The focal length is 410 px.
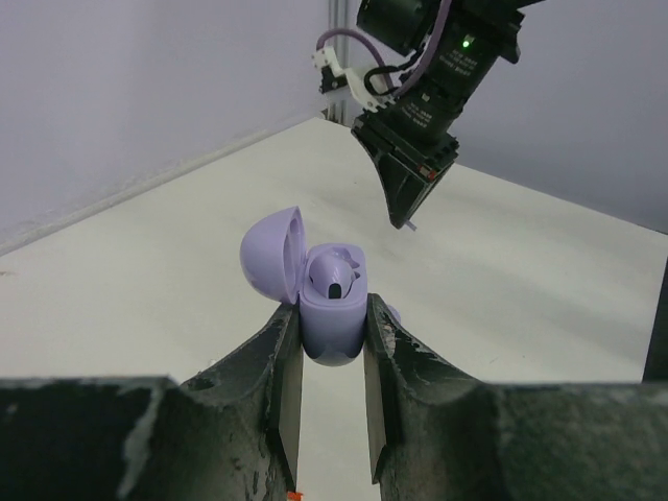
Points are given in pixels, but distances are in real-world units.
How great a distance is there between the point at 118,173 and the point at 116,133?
62 millimetres

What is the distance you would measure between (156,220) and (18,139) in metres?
0.186

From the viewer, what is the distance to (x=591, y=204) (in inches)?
28.42

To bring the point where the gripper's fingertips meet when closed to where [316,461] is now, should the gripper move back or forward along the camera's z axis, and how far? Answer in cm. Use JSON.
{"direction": "forward", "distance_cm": 18.9}

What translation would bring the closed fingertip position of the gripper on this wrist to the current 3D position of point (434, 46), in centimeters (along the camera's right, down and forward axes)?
(8.1, -18.8, 18.6)

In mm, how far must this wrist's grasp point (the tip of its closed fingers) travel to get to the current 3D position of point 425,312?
342

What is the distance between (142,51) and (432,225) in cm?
48.7

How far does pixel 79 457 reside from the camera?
0.100ft

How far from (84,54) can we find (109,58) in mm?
32

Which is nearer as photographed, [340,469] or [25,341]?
[340,469]

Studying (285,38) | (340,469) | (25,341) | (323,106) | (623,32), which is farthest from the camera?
(323,106)

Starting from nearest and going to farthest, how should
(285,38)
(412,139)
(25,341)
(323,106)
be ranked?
(412,139) → (25,341) → (285,38) → (323,106)

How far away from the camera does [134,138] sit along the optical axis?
614 millimetres

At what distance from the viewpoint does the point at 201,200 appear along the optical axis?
2.098ft

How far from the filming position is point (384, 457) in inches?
3.26

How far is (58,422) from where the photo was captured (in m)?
0.032

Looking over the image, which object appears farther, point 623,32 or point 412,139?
point 623,32

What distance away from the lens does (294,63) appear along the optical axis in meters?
0.818

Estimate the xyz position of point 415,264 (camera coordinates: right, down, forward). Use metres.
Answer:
(0.099, 0.020, 0.537)

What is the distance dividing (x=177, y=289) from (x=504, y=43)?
424 millimetres

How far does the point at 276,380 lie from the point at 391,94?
1.169 ft

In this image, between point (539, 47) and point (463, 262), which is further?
point (539, 47)

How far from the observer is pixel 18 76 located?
18.55 inches

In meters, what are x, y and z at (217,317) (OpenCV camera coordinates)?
(-0.138, 0.077, 0.457)

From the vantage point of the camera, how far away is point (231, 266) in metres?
0.524

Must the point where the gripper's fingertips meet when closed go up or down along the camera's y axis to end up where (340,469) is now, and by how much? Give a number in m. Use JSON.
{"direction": "down", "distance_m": 0.162}

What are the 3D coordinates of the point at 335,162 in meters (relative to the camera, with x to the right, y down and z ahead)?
(-0.009, -0.161, 0.753)
